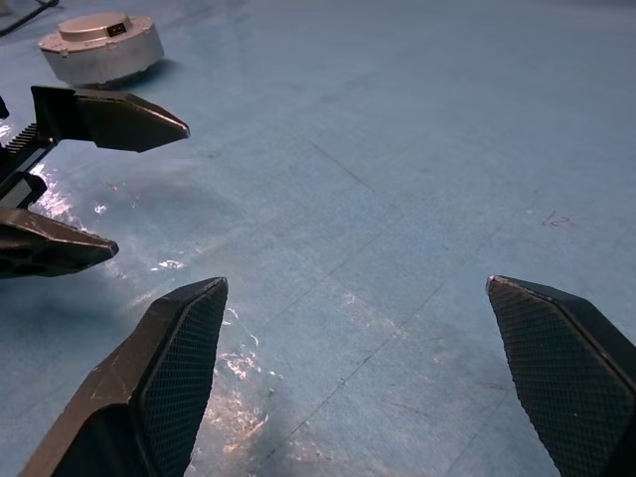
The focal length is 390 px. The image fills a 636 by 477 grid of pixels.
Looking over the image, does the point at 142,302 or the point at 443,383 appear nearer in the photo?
the point at 443,383

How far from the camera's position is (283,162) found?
23.7cm

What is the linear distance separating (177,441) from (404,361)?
88 mm

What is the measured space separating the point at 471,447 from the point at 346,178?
145 millimetres

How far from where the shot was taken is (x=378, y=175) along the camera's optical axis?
21.9cm

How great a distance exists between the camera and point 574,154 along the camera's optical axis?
216 mm

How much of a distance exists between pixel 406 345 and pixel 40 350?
144mm

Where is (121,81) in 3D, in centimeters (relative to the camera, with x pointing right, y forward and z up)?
(-16.5, 33.3, 13.6)

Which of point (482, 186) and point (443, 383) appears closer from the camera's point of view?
point (443, 383)

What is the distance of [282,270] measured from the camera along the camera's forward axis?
0.173 meters

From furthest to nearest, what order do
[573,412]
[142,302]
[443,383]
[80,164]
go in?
1. [80,164]
2. [142,302]
3. [443,383]
4. [573,412]

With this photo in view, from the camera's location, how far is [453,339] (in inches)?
5.58

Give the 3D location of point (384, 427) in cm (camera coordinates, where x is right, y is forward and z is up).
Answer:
(2.2, 12.3, -5.9)

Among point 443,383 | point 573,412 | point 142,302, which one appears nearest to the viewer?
point 573,412

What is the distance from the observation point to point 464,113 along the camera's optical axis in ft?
0.850

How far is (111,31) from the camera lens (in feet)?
1.001

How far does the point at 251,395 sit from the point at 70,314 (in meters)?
0.092

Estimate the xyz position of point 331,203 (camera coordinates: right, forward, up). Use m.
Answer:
(0.009, 0.205, 0.019)

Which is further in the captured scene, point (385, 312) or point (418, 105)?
point (418, 105)

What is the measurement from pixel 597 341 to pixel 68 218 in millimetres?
240

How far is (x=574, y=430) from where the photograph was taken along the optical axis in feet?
0.226

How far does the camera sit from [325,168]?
0.229 m

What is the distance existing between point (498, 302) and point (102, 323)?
15.0 cm
